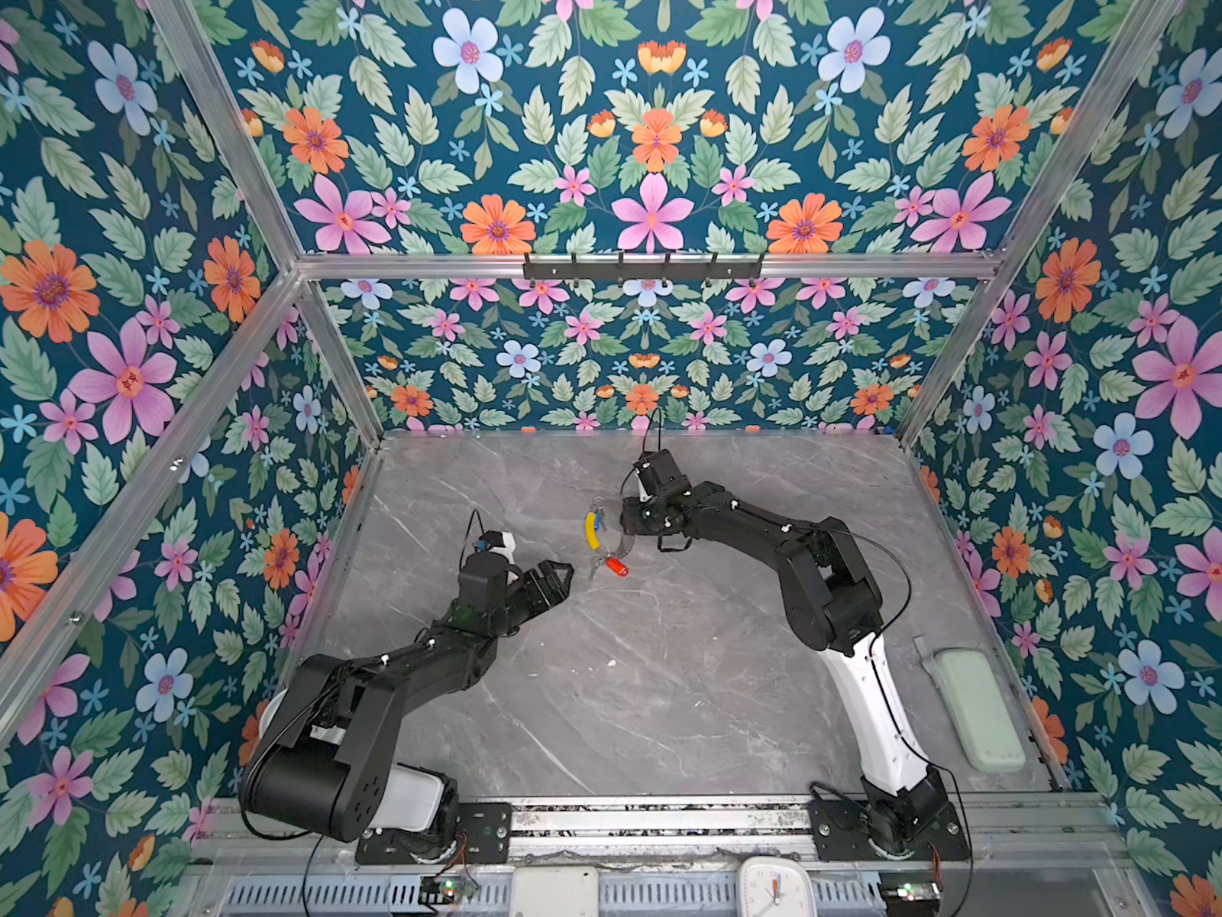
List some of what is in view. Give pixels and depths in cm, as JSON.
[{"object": "black hook rail", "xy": [667, 271], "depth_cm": 93.4}, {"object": "aluminium base rail", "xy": [541, 834], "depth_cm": 76.7}]
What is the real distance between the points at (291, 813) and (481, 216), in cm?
83.0
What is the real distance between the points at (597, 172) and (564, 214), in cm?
8.5
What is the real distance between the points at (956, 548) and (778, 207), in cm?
73.5
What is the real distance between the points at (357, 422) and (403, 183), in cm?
53.3
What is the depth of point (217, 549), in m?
0.81
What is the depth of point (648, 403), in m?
1.21
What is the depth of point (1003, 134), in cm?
80.9
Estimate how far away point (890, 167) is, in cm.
84.5
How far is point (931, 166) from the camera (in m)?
0.84
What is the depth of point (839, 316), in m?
1.05
